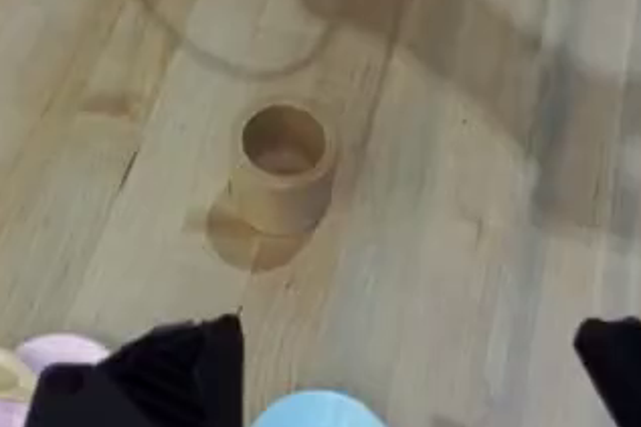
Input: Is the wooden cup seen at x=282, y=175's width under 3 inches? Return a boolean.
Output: True
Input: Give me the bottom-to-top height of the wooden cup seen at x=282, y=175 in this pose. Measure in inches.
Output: 2.3 inches.
